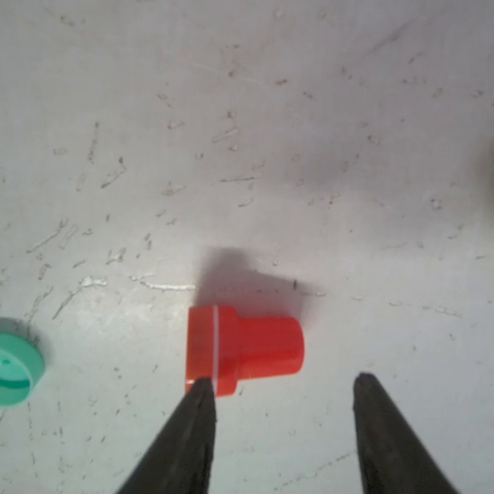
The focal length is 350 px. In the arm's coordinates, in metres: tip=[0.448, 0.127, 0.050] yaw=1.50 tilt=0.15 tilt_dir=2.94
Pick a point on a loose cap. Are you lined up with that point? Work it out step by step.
Loose cap: at (2, 369)
Going straight down, the gripper lands at: (283, 331)
Gap right in the picture: about -0.108 m
Gap up in the picture: about -0.023 m
Picture right, in the arm's axes = (cos(yaw), sin(yaw)) = (cos(1.50), sin(1.50)) = (0.071, 0.997)
Picture up, in the arm's axes = (-sin(yaw), cos(yaw)) = (-0.997, 0.071)
Move = gap right * picture right + gap up * picture up = -0.108 * (0.071, 0.997) + (-0.023) * (-0.997, 0.071) = (0.015, -0.109) m
Goal = tip + move = (0.448, 0.127) + (0.015, -0.109) = (0.463, 0.018) m
Length of the move = sqrt(0.015^2 + (-0.109)^2) = 0.110 m
Lined up (within 0.02 m)? 0.110 >= 0.02, so no
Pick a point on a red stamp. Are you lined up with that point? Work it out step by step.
Red stamp: at (243, 351)
Going straight down, the gripper lands at: (283, 331)
Gap right in the picture: about -0.013 m
Gap up in the picture: about -0.003 m
Picture right, in the arm's axes = (cos(yaw), sin(yaw)) = (cos(1.50), sin(1.50)) = (0.071, 0.997)
Picture up, in the arm's axes = (-sin(yaw), cos(yaw)) = (-0.997, 0.071)
Move = gap right * picture right + gap up * picture up = -0.013 * (0.071, 0.997) + (-0.003) * (-0.997, 0.071) = (0.002, -0.013) m
Goal = tip + move = (0.448, 0.127) + (0.002, -0.013) = (0.450, 0.114) m
Length of the move = sqrt(0.002^2 + (-0.013)^2) = 0.013 m
Lined up (within 0.02 m)? 0.013 < 0.02, so yes
